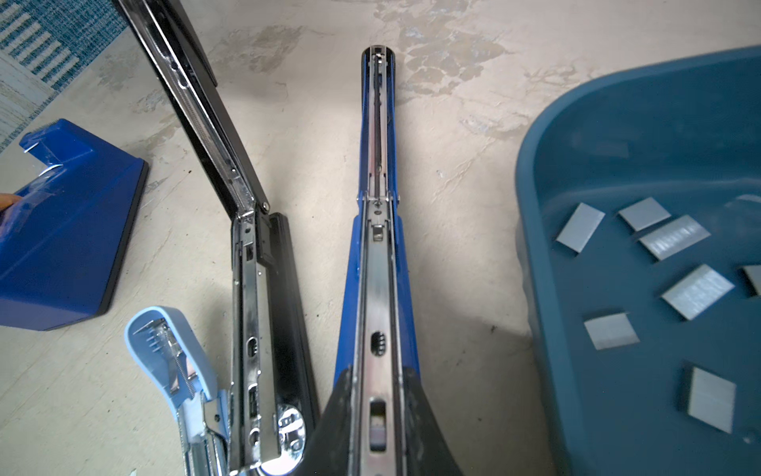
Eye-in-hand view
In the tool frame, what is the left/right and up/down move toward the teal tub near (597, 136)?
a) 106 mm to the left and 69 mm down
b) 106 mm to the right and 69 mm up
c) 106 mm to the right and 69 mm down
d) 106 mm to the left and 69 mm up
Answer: b) 106 mm to the right and 69 mm up
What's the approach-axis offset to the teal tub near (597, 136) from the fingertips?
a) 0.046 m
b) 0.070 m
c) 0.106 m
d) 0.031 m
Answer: b) 0.070 m
